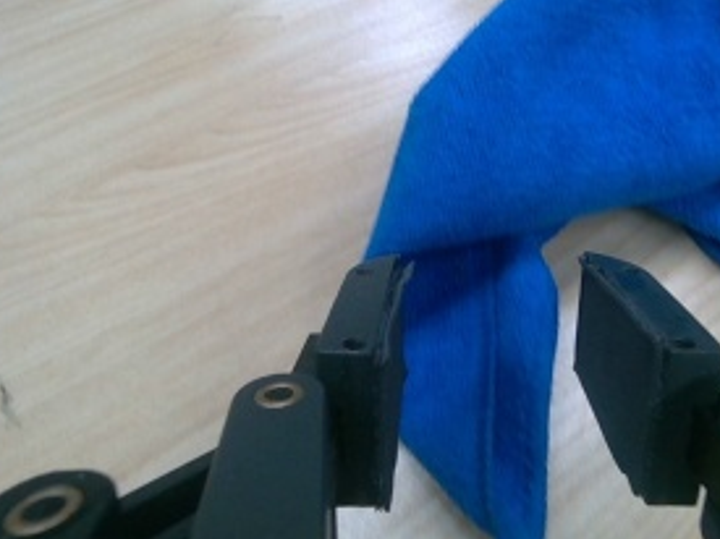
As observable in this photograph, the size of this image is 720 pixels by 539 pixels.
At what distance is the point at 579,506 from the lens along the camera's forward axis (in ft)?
0.442

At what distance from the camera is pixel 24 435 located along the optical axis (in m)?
0.167

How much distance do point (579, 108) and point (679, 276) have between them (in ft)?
0.206

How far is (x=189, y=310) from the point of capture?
18.2 cm

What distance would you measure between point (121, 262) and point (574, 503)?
0.155m

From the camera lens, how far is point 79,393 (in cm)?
17.2

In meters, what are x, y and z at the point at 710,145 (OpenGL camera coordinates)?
(0.099, 0.035, -0.148)

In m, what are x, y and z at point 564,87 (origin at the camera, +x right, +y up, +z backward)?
(0.055, 0.049, -0.148)

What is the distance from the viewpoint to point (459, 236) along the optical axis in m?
0.147

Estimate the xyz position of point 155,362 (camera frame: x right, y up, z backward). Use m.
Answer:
(-0.058, -0.027, -0.174)

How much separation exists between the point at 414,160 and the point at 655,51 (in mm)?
78

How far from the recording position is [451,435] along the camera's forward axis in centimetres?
13.8

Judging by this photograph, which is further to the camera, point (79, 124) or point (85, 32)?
point (85, 32)

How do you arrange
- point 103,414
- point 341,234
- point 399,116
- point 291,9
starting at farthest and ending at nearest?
point 291,9
point 399,116
point 341,234
point 103,414

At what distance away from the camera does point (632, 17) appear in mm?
152

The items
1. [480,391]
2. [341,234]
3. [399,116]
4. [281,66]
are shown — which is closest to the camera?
[480,391]

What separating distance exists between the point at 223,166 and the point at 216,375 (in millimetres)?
83

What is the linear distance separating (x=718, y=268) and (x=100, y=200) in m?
0.209

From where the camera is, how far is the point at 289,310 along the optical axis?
17.7 centimetres

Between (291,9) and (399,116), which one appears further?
(291,9)

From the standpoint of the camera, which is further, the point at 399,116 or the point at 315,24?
the point at 315,24

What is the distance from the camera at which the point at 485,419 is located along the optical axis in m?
0.136

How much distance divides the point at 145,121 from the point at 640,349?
21.1cm
